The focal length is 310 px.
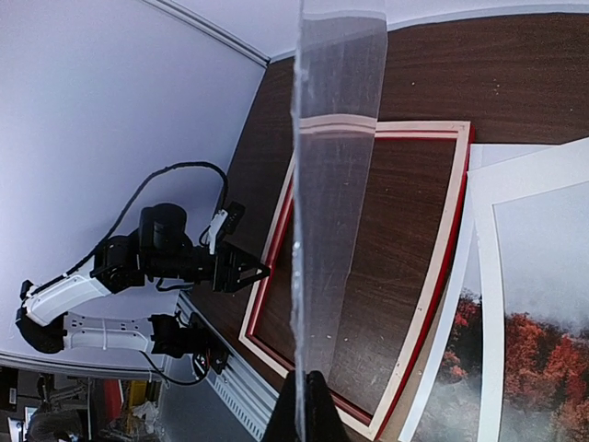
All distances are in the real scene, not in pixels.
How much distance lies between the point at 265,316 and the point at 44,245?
1.879 ft

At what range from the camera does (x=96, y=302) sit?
70.6 centimetres

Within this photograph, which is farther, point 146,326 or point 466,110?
point 146,326

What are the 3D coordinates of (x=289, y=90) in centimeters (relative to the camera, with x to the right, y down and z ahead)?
(-2.3, -30.5, 70.2)

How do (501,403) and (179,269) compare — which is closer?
(501,403)

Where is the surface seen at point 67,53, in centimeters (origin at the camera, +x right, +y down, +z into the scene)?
(-55.6, -39.6, 53.2)

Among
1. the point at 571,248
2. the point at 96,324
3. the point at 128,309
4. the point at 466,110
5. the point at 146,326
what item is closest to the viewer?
the point at 571,248

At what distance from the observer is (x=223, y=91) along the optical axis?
0.817 m

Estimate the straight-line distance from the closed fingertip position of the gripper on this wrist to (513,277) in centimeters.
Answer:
30.5

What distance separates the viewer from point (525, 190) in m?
0.295

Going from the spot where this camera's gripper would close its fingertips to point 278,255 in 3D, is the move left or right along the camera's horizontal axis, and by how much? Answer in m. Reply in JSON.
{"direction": "left", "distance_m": 0.041}

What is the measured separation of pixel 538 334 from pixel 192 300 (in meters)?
0.775

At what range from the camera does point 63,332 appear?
0.447 metres

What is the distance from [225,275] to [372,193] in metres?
0.267

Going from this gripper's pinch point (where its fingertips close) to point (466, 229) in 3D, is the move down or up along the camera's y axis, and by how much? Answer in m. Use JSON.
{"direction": "up", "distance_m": 0.042}

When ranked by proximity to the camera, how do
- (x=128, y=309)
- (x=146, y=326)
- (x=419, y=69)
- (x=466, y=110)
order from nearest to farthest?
(x=466, y=110) → (x=419, y=69) → (x=146, y=326) → (x=128, y=309)

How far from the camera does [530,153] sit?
296mm

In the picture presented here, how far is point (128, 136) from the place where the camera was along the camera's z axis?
2.245 ft

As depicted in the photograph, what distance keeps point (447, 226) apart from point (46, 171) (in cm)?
82.0

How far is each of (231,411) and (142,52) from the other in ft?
2.880

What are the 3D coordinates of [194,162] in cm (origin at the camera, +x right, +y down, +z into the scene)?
(-28.4, -15.4, 80.9)

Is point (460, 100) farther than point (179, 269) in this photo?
No

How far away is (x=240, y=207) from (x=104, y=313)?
0.564 m

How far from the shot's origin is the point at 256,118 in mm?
778

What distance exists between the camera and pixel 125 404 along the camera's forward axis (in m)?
0.834

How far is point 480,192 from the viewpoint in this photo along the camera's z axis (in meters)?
0.337

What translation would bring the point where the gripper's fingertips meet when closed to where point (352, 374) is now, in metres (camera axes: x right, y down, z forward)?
(0.075, 0.167, 0.312)
